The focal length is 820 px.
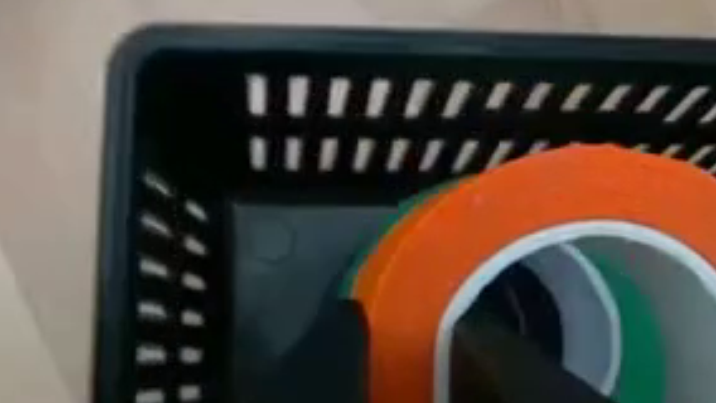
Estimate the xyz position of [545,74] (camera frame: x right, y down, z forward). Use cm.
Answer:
(3.0, -2.0, 13.1)

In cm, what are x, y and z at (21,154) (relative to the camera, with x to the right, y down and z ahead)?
(-7.1, -1.0, 16.9)

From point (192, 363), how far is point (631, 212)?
8.1 centimetres

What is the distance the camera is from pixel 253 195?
0.173m

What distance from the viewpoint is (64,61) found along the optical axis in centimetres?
17.4

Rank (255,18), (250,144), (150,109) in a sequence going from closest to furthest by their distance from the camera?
(150,109) < (250,144) < (255,18)

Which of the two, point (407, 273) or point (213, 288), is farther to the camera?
point (213, 288)

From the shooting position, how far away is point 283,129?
0.147 metres

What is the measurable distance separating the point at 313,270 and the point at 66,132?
6.0cm

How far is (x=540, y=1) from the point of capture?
0.192m

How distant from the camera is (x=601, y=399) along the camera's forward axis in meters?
0.077

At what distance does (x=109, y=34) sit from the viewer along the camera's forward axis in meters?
0.177

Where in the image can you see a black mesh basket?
(165, 205)

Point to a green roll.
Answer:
(634, 318)

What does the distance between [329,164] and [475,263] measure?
7.0cm

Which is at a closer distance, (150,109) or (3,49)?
(150,109)

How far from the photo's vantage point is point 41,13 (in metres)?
0.176

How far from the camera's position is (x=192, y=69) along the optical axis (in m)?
0.123

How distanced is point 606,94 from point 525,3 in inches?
2.33

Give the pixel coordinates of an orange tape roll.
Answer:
(666, 205)
